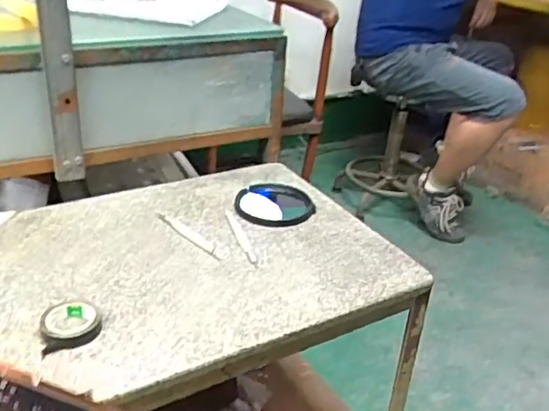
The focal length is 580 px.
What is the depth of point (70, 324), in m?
0.641
